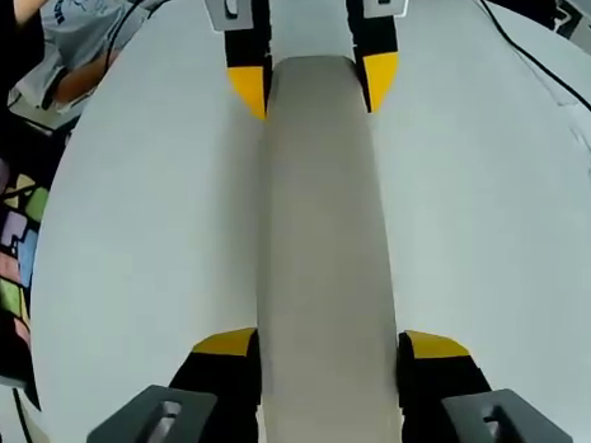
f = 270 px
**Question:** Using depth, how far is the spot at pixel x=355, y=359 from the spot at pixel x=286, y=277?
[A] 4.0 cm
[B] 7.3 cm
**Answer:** A

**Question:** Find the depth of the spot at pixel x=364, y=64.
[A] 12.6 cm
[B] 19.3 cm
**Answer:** A

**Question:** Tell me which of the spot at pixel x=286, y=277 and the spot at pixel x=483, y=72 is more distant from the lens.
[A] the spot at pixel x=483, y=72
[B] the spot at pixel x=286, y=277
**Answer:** A

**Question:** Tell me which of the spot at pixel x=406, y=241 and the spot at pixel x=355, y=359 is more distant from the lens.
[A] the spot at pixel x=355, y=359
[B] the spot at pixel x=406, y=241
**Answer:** B

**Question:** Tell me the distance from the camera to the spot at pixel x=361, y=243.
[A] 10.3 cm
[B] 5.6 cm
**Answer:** A

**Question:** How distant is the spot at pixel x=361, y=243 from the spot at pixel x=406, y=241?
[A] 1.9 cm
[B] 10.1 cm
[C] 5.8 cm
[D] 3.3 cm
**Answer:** C

